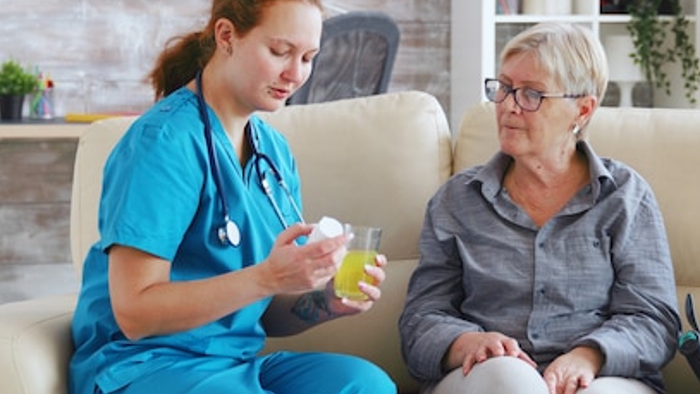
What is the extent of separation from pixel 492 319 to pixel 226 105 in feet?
1.91

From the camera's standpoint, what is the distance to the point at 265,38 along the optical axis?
7.42ft

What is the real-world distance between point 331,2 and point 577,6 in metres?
0.88

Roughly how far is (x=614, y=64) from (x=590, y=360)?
10.2 feet

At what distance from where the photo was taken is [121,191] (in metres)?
2.20

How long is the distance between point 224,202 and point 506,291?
20.9 inches

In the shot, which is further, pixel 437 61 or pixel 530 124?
pixel 437 61

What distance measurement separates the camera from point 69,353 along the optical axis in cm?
241

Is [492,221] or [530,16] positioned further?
[530,16]

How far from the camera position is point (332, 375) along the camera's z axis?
2338mm

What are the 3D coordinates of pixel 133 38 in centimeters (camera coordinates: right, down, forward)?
(-75, -55, 526)

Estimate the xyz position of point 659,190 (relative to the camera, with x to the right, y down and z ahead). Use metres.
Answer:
(0.56, -0.01, 2.74)

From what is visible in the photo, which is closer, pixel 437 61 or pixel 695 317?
pixel 695 317

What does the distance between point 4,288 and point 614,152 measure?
9.96ft

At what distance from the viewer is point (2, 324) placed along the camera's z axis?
7.54 feet

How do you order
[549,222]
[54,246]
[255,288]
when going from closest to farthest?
1. [255,288]
2. [549,222]
3. [54,246]

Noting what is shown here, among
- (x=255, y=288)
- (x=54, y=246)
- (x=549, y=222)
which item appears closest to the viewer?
(x=255, y=288)

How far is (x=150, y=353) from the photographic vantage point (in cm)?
226

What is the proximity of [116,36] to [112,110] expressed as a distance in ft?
0.84

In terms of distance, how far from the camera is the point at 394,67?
17.9ft

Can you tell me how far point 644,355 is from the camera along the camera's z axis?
2436 mm

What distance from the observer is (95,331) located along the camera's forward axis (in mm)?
2302

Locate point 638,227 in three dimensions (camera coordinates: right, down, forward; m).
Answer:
(0.49, 0.05, 2.55)
